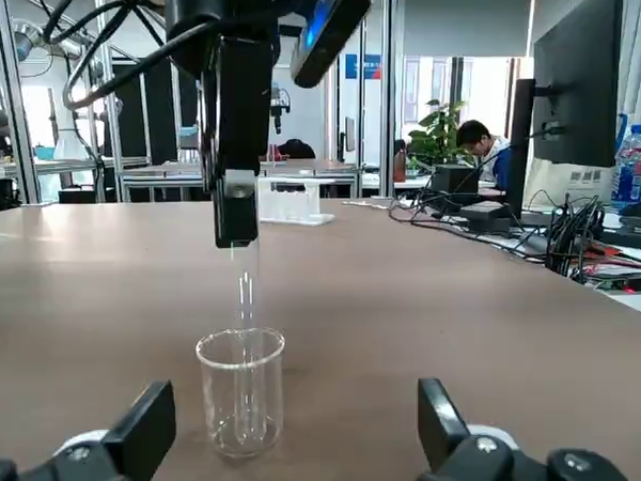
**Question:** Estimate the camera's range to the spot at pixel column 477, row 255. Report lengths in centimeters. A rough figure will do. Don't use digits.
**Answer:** Sixty-six centimetres.

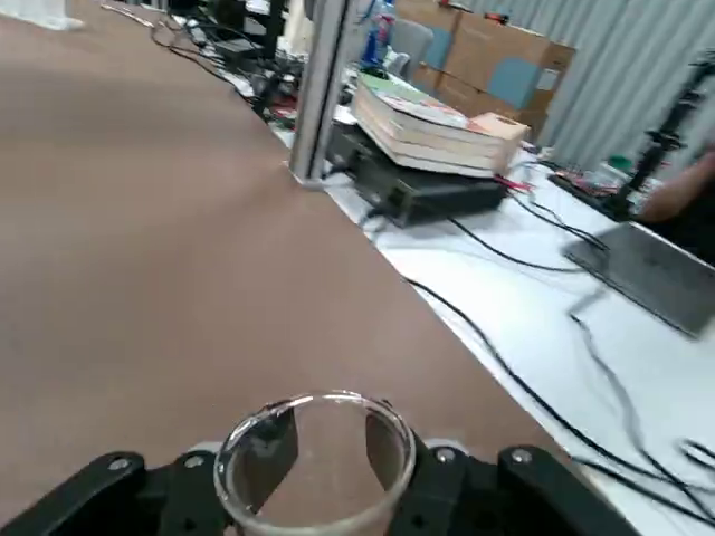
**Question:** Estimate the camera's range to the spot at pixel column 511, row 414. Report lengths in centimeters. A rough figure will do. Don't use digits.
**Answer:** Thirty-seven centimetres.

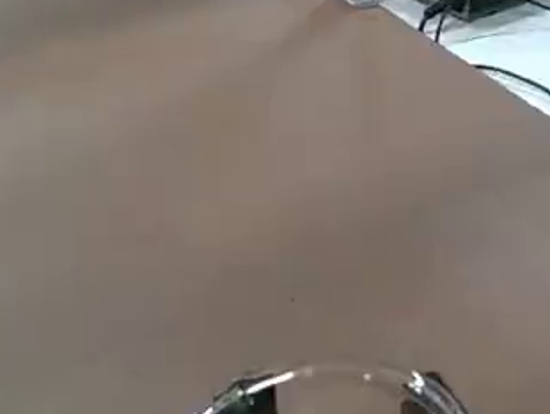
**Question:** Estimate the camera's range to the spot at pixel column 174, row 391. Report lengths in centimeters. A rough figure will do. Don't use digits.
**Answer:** Forty-four centimetres.

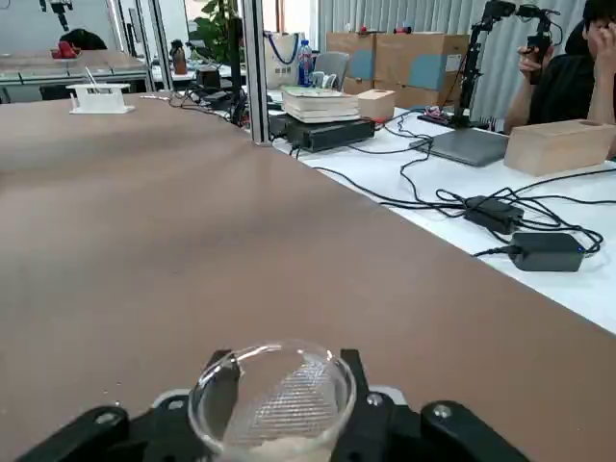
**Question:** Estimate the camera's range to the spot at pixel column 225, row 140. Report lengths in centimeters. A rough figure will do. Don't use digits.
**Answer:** One hundred eleven centimetres.

